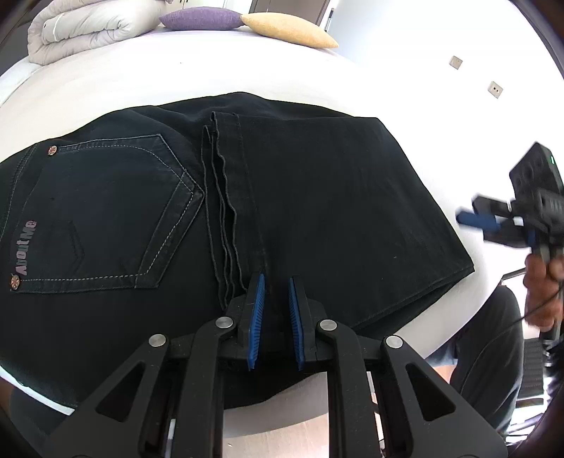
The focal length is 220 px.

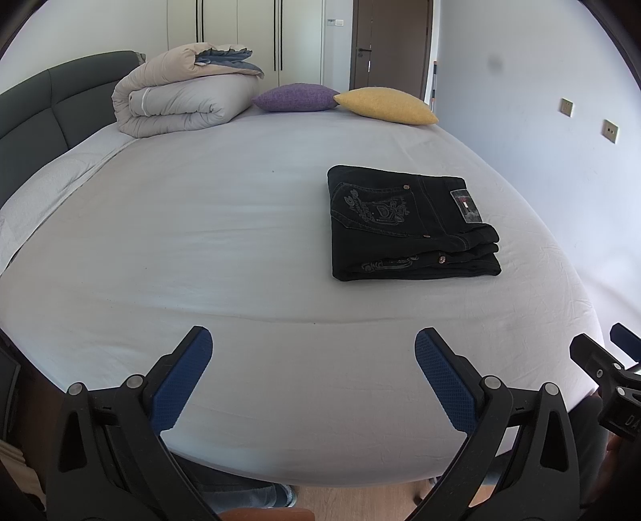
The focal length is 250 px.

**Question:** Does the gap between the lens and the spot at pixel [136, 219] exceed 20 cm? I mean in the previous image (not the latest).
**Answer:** No

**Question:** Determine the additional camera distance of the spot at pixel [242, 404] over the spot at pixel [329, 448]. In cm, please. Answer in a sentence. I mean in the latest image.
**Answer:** The spot at pixel [242, 404] sits 3 cm further back.

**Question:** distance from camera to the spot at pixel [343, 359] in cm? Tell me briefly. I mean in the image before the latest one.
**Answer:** 6 cm from the camera.

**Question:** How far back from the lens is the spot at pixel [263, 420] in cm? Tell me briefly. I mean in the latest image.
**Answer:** Maybe 22 cm.

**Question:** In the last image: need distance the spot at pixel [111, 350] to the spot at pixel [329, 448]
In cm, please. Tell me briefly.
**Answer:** Around 32 cm, point to point.

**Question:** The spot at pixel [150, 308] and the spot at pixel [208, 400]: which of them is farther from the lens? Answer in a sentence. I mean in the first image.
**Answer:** The spot at pixel [150, 308] is further.

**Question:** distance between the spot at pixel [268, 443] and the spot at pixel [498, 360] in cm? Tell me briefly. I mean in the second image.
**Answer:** Roughly 32 cm in a straight line.

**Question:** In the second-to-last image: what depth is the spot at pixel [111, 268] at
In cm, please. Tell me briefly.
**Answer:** Estimated at 12 cm.

